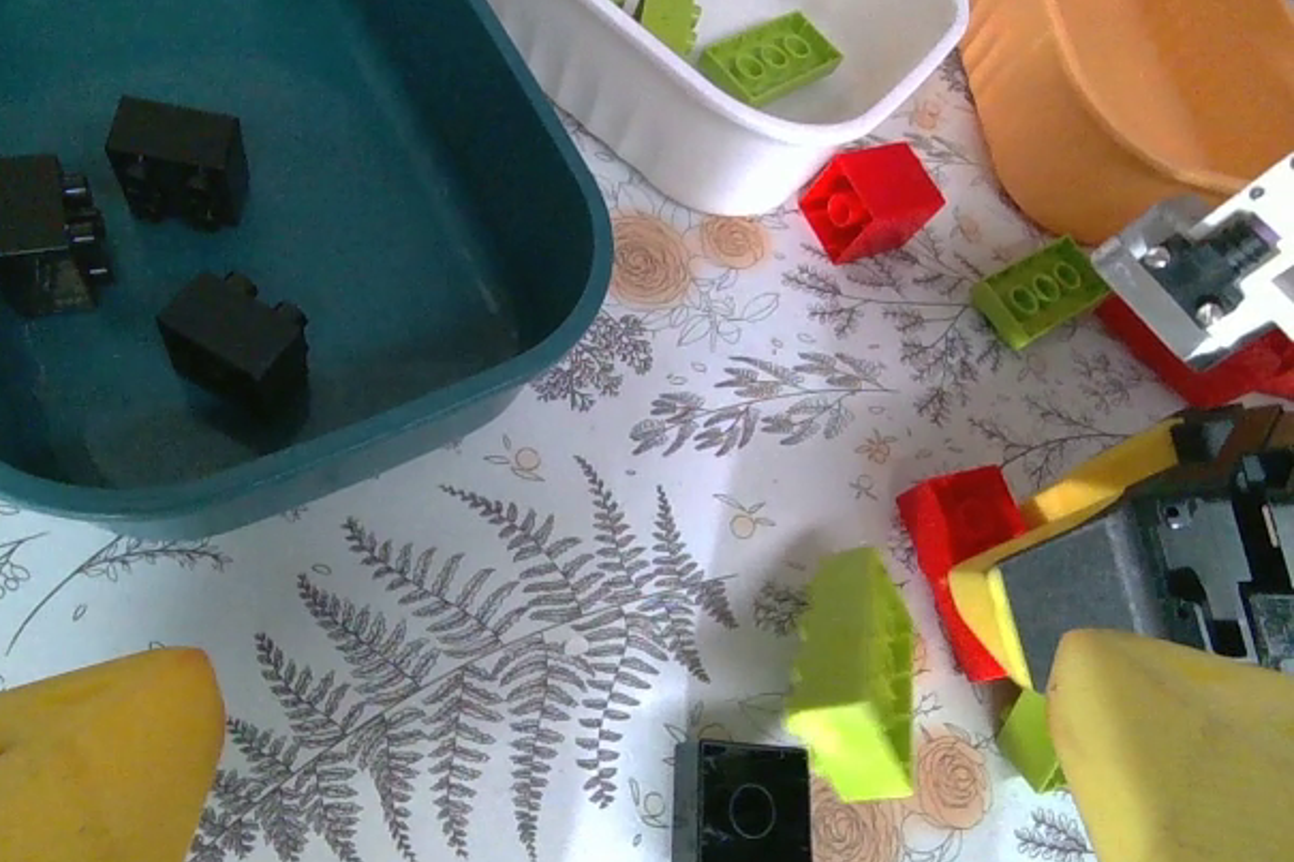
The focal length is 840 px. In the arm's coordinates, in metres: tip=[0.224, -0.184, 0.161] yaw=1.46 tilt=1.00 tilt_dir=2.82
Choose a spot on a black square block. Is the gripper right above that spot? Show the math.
Black square block: pixel (743, 809)
Spot straight below the gripper: (459, 774)
Offset right in the picture ≈ 0.070 m
Offset up in the picture ≈ -0.009 m
Picture right, in the arm's axes = (cos(yaw), sin(yaw)) = (cos(1.46), sin(1.46)) = (0.111, 0.994)
Picture up, in the arm's axes = (-sin(yaw), cos(yaw)) = (-0.994, 0.111)
Move = offset right × picture right + offset up × picture up = 0.070 × (0.111, 0.994) + (-0.009) × (-0.994, 0.111) = (0.017, 0.069) m
Goal = tip + move = (0.224, -0.184) + (0.017, 0.069) = (0.241, -0.115) m
Length of the move = √(0.017² + 0.069²) = 0.071 m
Lined up (within 0.02 m)? 0.071 ≥ 0.02, so no
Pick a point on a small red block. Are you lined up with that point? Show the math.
Small red block: pixel (871, 204)
Spot straight below the gripper: (459, 774)
Offset right in the picture ≈ 0.132 m
Offset up in the picture ≈ 0.193 m
Picture right, in the arm's axes = (cos(yaw), sin(yaw)) = (cos(1.46), sin(1.46)) = (0.111, 0.994)
Picture up, in the arm's axes = (-sin(yaw), cos(yaw)) = (-0.994, 0.111)
Move = offset right × picture right + offset up × picture up = 0.132 × (0.111, 0.994) + 0.193 × (-0.994, 0.111) = (-0.177, 0.153) m
Goal = tip + move = (0.224, -0.184) + (-0.177, 0.153) = (0.047, -0.031) m
Length of the move = √((-0.177)² + 0.153²) = 0.234 m
Lined up (within 0.02 m)? 0.234 ≥ 0.02, so no
